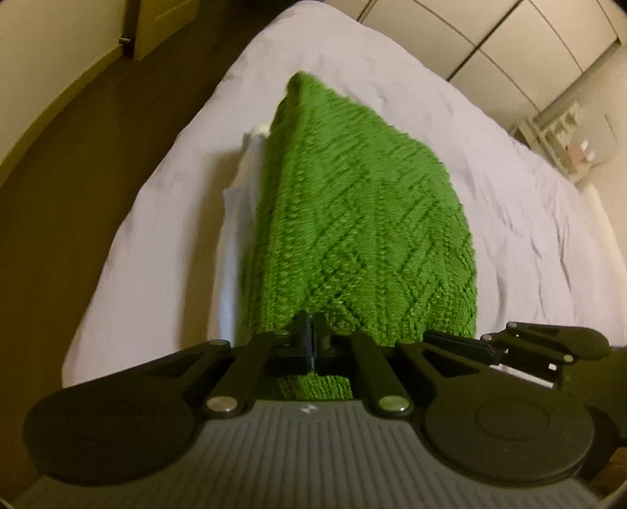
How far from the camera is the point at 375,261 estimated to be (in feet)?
0.58

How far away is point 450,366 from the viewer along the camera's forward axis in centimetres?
7.3

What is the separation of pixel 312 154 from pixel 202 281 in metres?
0.13

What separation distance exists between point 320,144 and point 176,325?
0.17 meters

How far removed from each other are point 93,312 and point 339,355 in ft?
0.59

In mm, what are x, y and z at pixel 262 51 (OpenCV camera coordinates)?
(-91, -366, 429)

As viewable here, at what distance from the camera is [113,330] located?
0.535ft

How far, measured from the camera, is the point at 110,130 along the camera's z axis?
2.869 feet

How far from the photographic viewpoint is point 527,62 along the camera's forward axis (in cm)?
135.9

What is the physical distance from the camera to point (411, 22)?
1408mm

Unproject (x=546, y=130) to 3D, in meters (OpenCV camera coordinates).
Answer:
(1.930, -1.009, 1.678)

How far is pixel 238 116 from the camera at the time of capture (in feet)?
1.06

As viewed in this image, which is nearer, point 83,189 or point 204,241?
point 204,241

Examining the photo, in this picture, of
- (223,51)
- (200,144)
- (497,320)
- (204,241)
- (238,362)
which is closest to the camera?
(238,362)

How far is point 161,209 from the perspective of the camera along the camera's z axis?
23.5 cm

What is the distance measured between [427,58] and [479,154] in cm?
146.8
